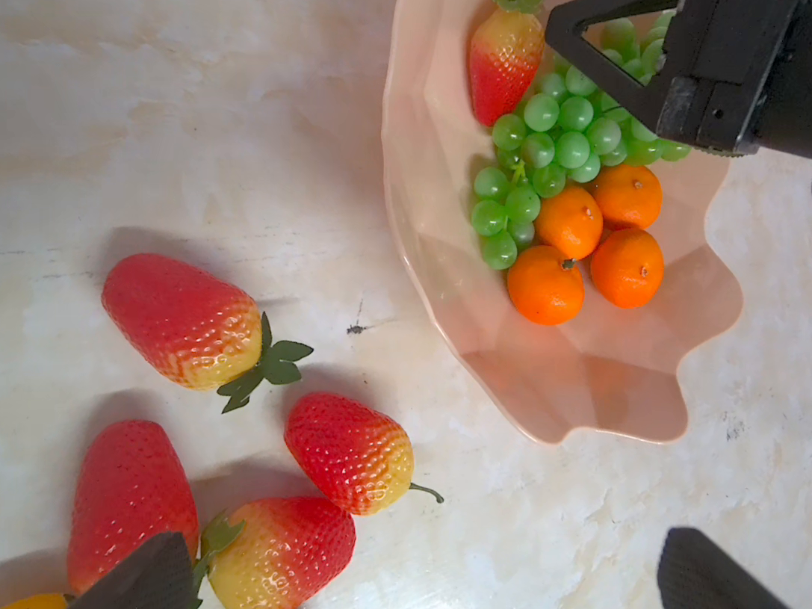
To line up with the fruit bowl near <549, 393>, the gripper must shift right.
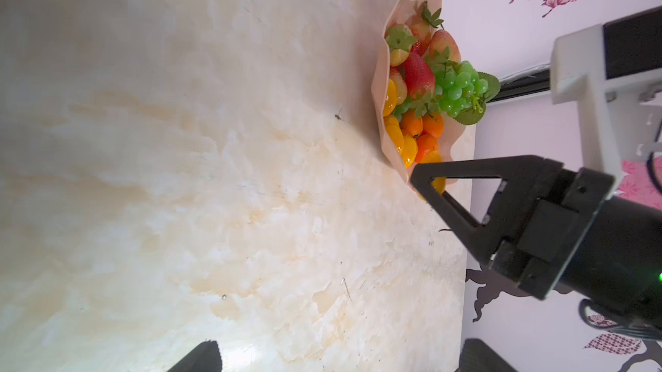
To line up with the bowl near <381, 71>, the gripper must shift right.
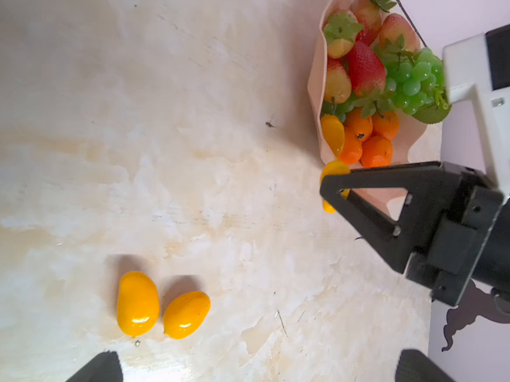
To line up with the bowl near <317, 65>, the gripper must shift right.
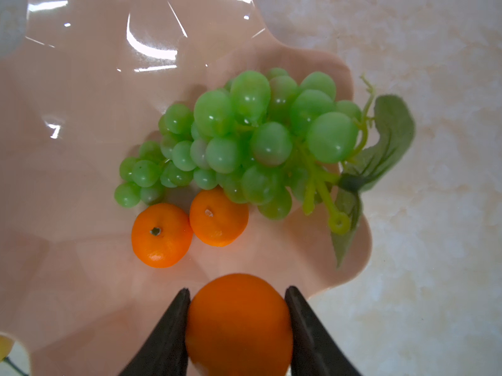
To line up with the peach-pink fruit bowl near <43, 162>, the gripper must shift left.
